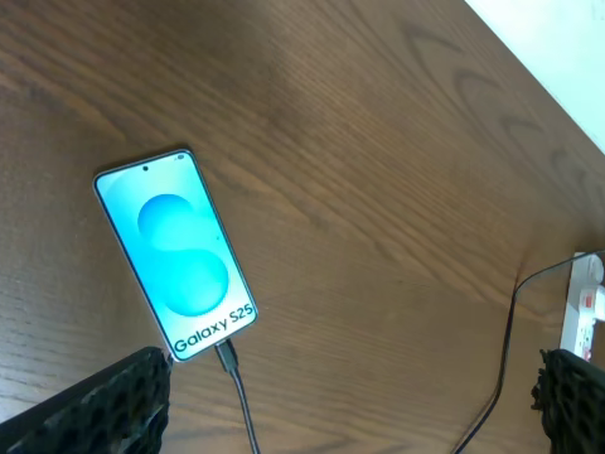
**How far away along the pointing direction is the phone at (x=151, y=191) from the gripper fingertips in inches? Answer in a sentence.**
The gripper's remaining advance to be level with the phone at (x=151, y=191) is 7.9 inches.

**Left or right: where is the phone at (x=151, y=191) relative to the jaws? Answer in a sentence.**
With the gripper as reference, the phone at (x=151, y=191) sits to the left.

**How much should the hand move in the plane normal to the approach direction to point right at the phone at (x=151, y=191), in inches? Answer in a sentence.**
The alignment correction needed for the phone at (x=151, y=191) in the end effector's frame is 5.6 inches to the left and 1.2 inches down.

